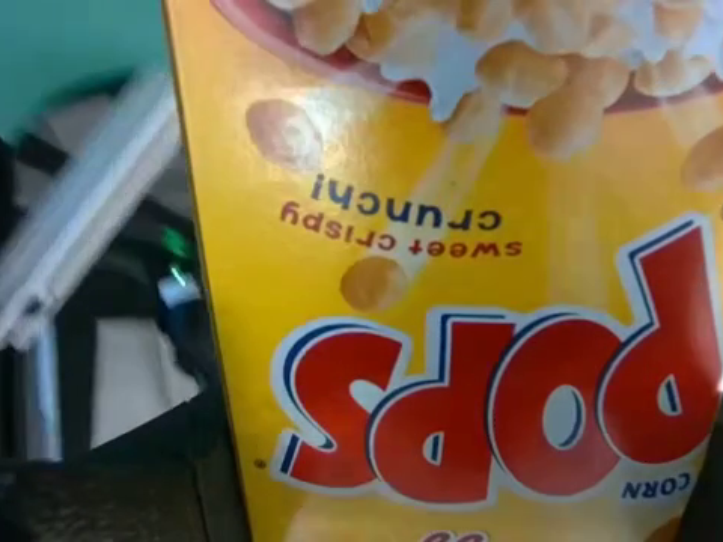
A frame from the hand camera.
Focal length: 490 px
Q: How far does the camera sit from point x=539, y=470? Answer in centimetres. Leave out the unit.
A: 6.2
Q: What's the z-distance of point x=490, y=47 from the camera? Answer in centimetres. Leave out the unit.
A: 4.7
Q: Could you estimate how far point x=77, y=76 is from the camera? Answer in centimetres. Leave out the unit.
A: 22.1
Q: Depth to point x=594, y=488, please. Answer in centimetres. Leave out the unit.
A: 6.3
